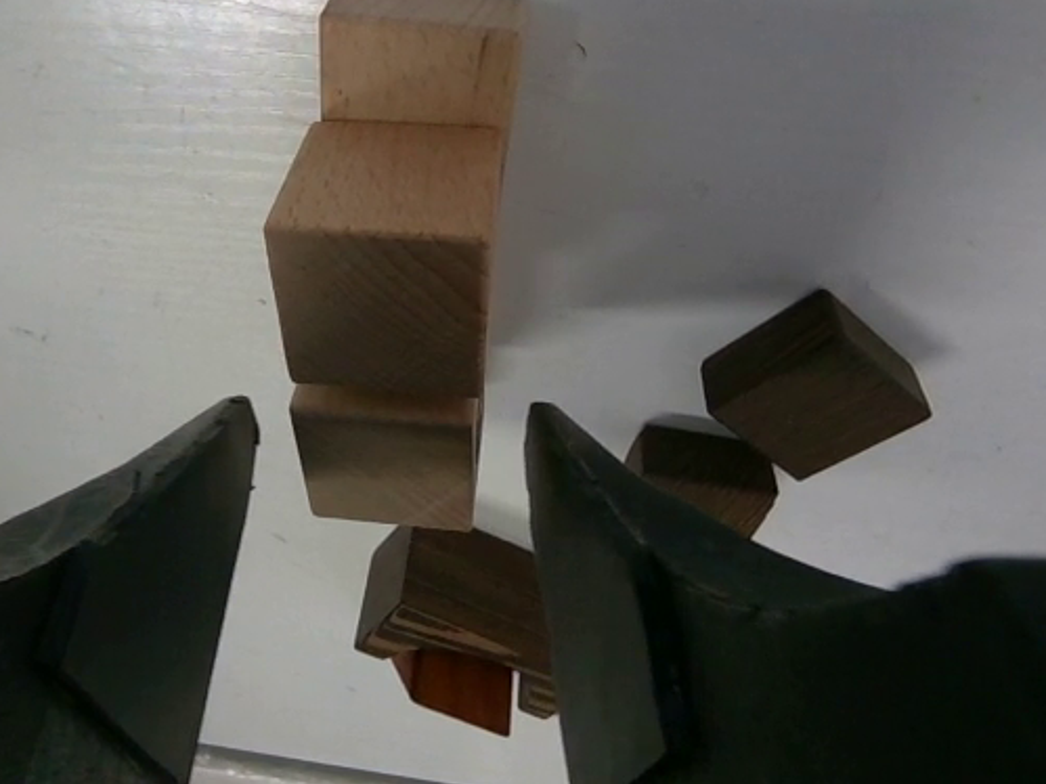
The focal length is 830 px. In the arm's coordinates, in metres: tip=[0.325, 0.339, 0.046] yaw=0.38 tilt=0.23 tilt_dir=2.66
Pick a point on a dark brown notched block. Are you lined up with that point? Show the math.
Dark brown notched block: pixel (808, 386)
Where the gripper would land: (387, 420)
Gap right in the picture ≈ 0.077 m
Gap up in the picture ≈ 0.001 m
Picture right, in the arm's axes = (cos(yaw), sin(yaw)) = (cos(0.38), sin(0.38)) = (0.929, 0.371)
Picture up, in the arm's axes = (-sin(yaw), cos(yaw)) = (-0.371, 0.929)
Move = gap right * picture right + gap up * picture up = 0.077 * (0.929, 0.371) + 0.001 * (-0.371, 0.929) = (0.071, 0.029) m
Target = tip + move = (0.325, 0.339) + (0.071, 0.029) = (0.396, 0.368) m
Length of the move = sqrt(0.071^2 + 0.029^2) = 0.077 m
Lined up (within 0.02 m)? 0.077 >= 0.02, so no
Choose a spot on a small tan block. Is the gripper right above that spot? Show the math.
Small tan block: pixel (411, 55)
Where the gripper would land: (387, 420)
Gap right in the picture ≈ 0.002 m
Gap up in the picture ≈ 0.062 m
Picture right, in the arm's axes = (cos(yaw), sin(yaw)) = (cos(0.38), sin(0.38)) = (0.929, 0.371)
Picture up, in the arm's axes = (-sin(yaw), cos(yaw)) = (-0.371, 0.929)
Move = gap right * picture right + gap up * picture up = 0.002 * (0.929, 0.371) + 0.062 * (-0.371, 0.929) = (-0.021, 0.058) m
Target = tip + move = (0.325, 0.339) + (-0.021, 0.058) = (0.304, 0.397) m
Length of the move = sqrt((-0.021)^2 + 0.058^2) = 0.062 m
Lined up (within 0.02 m)? 0.062 >= 0.02, so no
